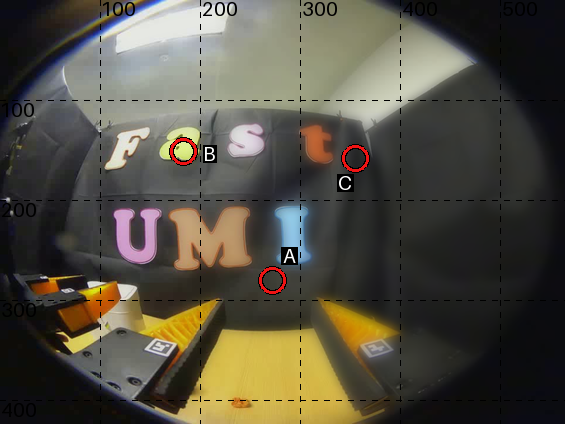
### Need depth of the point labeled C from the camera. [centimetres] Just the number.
103.6

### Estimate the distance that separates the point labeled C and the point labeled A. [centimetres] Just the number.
86.6

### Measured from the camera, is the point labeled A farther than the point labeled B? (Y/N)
N

